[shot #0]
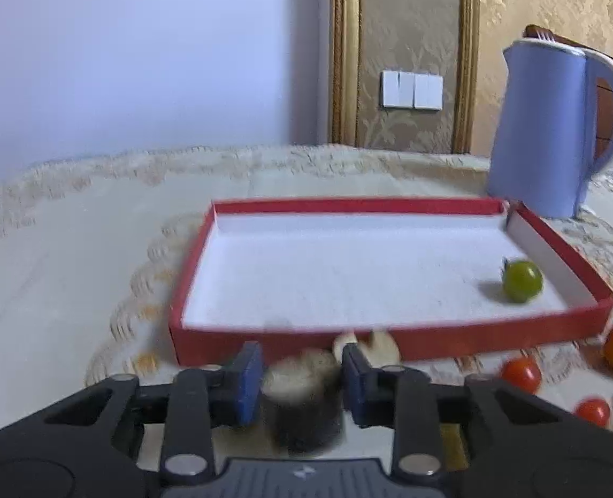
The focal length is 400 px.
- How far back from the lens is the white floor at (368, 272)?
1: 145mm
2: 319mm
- 2
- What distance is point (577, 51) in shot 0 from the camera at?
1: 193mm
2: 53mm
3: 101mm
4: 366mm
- 4
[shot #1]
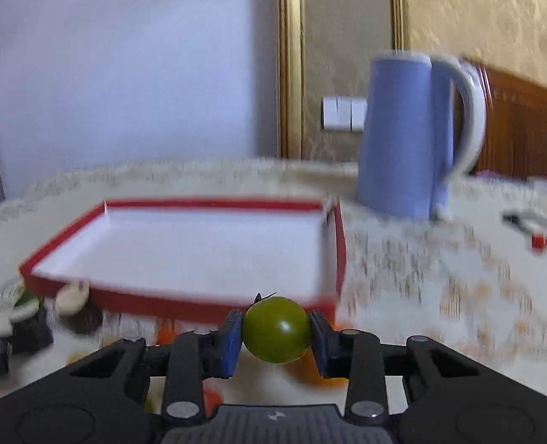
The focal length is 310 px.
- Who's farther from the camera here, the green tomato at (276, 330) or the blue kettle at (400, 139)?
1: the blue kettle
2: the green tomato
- 1
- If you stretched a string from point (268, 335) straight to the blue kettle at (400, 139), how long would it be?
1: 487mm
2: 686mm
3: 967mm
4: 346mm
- 4
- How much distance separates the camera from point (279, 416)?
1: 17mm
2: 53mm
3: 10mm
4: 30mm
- 2
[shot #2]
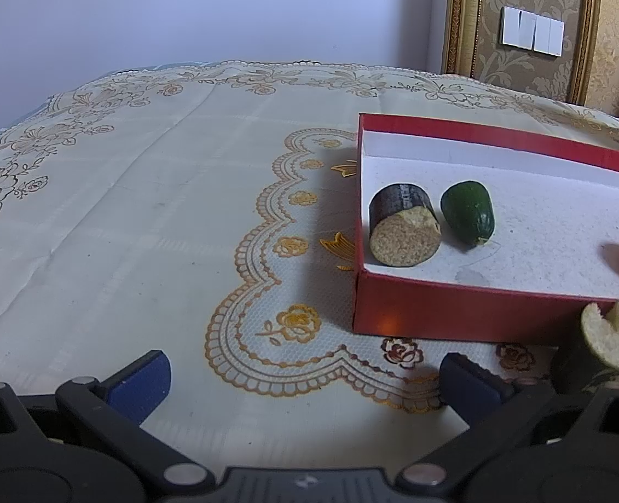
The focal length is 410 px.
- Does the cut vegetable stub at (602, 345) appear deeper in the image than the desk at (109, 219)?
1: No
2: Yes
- 1
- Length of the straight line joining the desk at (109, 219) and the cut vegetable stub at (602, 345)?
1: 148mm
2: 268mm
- 2
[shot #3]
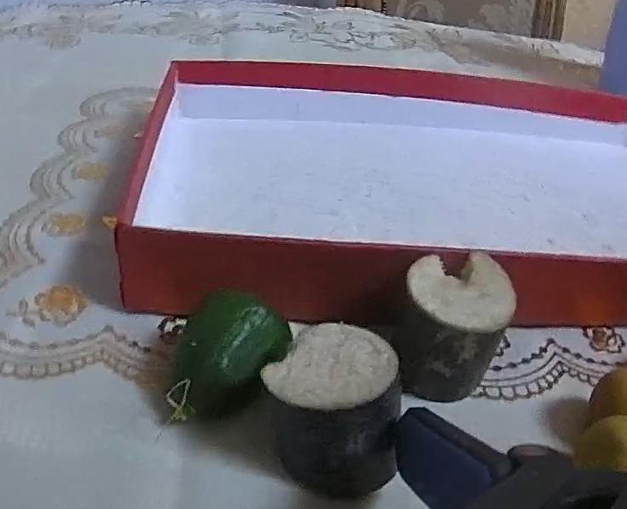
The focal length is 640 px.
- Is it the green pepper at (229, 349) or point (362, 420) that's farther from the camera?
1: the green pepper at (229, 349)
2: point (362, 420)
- 1
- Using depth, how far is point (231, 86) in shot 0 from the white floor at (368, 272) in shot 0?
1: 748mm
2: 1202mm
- 1
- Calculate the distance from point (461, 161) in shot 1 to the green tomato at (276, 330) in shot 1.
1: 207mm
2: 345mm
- 2
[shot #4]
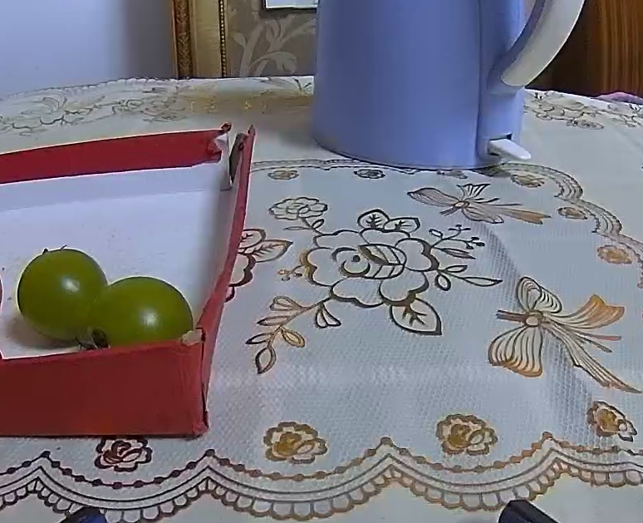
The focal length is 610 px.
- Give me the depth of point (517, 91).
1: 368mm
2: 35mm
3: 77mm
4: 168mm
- 1
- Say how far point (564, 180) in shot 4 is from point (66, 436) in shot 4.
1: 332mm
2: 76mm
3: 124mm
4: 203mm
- 1
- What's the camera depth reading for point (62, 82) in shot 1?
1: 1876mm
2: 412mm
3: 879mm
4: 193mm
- 3
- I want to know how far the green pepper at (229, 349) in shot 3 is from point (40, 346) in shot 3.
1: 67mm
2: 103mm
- 1
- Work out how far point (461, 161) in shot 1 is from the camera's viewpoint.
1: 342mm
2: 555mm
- 1
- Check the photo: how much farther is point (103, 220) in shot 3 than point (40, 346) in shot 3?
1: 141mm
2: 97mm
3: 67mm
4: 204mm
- 3
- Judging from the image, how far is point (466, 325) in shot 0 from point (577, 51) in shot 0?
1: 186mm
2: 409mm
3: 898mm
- 2
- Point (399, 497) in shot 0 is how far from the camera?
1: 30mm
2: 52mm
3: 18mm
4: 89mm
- 2
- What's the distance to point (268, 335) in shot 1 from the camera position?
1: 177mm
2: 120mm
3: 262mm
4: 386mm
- 2
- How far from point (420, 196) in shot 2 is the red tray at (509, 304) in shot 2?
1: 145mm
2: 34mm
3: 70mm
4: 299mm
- 3
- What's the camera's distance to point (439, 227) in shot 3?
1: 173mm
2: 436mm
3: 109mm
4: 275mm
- 4
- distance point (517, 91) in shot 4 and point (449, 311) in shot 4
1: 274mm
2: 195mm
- 2
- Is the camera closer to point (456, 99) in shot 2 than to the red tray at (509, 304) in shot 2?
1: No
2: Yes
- 1
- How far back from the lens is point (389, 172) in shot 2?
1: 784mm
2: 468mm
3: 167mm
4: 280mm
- 4
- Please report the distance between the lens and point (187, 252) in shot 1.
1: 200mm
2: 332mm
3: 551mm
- 2
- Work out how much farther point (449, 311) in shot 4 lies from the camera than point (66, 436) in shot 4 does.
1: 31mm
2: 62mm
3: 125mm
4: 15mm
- 2
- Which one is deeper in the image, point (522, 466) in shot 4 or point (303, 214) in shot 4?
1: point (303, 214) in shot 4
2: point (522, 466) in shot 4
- 1
